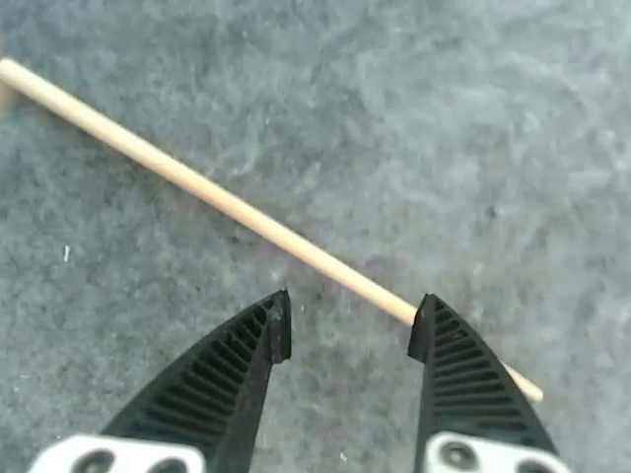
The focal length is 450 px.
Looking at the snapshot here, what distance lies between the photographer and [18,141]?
0.425 feet

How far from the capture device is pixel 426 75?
0.139 m

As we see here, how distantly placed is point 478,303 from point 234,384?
0.321 feet

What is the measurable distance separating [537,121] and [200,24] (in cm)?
10.9

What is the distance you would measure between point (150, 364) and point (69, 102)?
85mm

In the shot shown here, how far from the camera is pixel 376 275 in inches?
5.96

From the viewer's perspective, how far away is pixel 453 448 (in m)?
0.074

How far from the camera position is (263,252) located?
0.145 meters

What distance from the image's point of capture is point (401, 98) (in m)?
0.140

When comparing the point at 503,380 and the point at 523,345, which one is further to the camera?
the point at 523,345

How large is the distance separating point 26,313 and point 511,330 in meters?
0.163

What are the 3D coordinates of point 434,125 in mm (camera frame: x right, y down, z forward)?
(39, -34, 143)

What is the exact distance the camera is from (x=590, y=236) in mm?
158

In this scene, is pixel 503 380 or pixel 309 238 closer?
pixel 503 380

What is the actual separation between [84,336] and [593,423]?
0.191 metres

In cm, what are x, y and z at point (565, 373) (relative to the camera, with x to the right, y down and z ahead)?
(9.6, 5.3, 16.9)

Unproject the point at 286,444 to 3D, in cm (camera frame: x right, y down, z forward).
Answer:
(-0.9, 7.7, 16.2)

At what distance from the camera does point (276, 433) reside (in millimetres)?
160

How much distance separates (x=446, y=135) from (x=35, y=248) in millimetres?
132

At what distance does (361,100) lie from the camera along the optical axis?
13.8 centimetres
